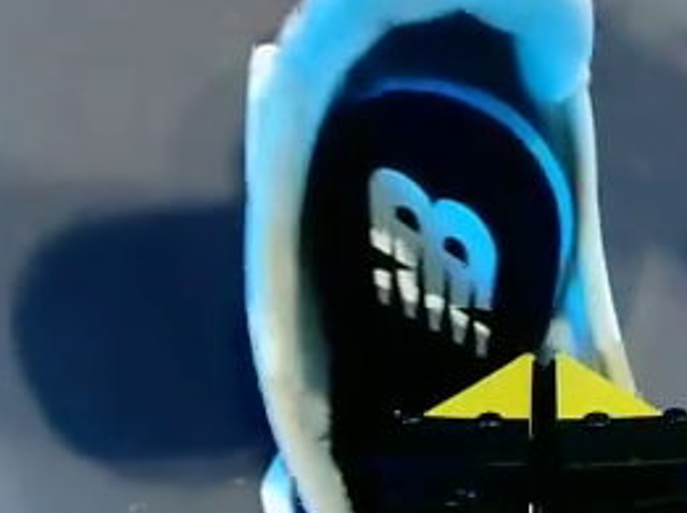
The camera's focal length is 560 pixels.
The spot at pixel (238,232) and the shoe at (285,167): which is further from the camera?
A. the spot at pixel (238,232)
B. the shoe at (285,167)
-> A. the spot at pixel (238,232)
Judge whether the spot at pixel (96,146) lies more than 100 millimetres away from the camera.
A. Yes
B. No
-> A. Yes
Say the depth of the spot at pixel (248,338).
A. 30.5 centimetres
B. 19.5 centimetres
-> B. 19.5 centimetres
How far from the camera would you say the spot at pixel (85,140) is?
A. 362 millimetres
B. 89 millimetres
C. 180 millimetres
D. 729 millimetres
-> C. 180 millimetres
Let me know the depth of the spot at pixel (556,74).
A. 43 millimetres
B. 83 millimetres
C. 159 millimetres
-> B. 83 millimetres
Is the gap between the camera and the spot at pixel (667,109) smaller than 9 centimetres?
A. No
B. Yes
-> A. No
